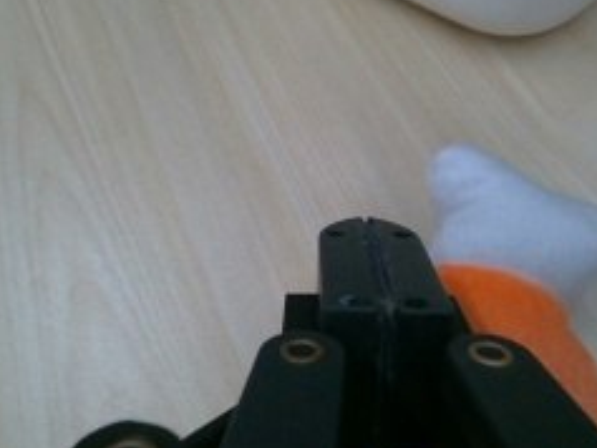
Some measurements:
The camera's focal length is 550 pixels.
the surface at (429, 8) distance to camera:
19 cm.
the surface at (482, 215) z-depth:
12 cm.
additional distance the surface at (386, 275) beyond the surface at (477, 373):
2 cm.
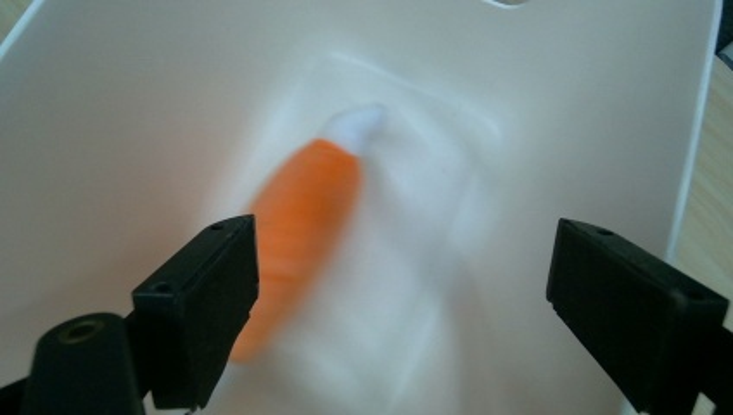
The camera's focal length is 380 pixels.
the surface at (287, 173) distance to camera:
24 cm.
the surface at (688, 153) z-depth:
12 cm.
